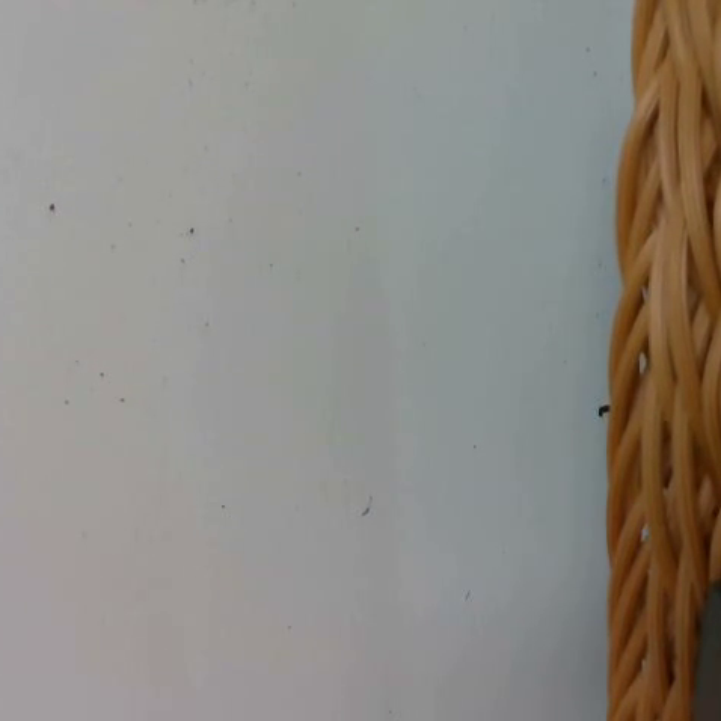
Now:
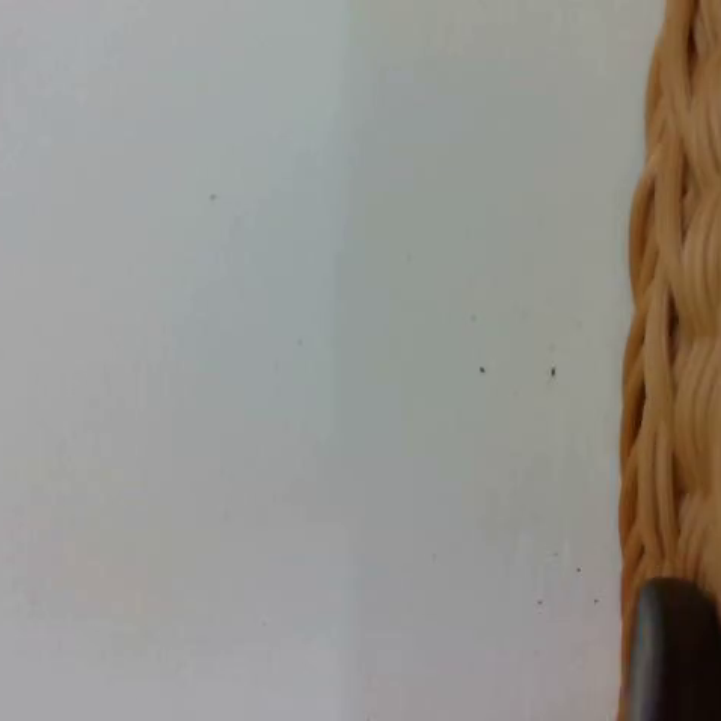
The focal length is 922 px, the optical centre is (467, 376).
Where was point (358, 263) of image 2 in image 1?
out of view
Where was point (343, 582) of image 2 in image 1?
out of view
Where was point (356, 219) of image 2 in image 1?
out of view
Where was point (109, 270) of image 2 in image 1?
out of view
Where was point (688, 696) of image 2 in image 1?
on the gripper
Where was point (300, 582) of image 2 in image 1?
out of view
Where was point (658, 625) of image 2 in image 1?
on the gripper
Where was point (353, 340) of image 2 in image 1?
out of view
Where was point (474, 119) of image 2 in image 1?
out of view
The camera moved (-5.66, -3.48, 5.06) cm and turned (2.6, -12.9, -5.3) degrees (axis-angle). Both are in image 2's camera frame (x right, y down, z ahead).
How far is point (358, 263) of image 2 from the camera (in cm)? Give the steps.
In image 1: out of view, so can't triangulate
Estimated depth ≈ 16.2 cm
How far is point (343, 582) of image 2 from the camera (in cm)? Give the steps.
In image 1: out of view, so can't triangulate
Estimated depth ≈ 16.4 cm
